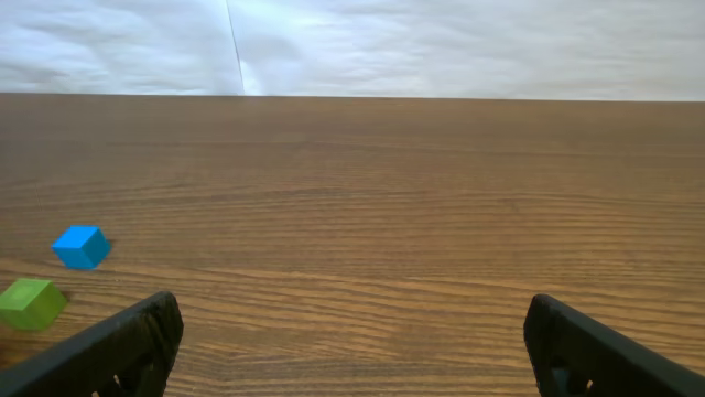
| the blue cube located at (82, 246) real width (cm) | 4 |
| the green cube located at (32, 303) depth estimate (cm) | 25 |
